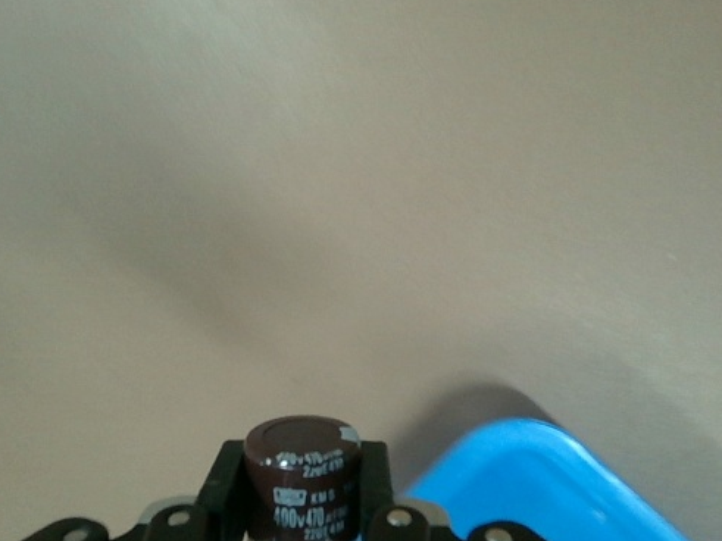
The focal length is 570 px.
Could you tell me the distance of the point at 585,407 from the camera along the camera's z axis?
28.9 centimetres

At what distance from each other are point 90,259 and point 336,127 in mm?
148

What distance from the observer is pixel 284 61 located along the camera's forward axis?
28.0 centimetres

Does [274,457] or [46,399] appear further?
[46,399]

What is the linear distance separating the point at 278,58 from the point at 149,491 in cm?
24.3

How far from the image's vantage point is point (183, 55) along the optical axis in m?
0.284

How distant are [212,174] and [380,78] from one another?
0.096 metres

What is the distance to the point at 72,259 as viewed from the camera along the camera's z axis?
0.299m

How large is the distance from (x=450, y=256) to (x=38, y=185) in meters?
0.220

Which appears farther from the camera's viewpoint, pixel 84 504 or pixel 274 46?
pixel 84 504

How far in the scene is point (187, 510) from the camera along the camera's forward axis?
118mm

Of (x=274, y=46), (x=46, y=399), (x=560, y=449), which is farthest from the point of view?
(x=46, y=399)

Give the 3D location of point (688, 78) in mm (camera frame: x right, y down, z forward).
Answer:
(151, -89, 268)

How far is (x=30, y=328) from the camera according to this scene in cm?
30.5

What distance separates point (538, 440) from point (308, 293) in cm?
13.0

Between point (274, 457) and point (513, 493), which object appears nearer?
point (274, 457)

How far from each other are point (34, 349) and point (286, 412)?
0.145 m

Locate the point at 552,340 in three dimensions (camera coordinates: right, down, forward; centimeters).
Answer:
(9.5, 3.5, 28.6)

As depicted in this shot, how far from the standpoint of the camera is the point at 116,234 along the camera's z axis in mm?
296

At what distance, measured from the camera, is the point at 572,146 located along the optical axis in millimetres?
275

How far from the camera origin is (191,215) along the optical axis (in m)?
0.292

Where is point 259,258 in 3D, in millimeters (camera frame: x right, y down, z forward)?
(-52, -6, 292)

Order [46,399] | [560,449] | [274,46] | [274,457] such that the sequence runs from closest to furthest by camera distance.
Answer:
[274,457] → [560,449] → [274,46] → [46,399]
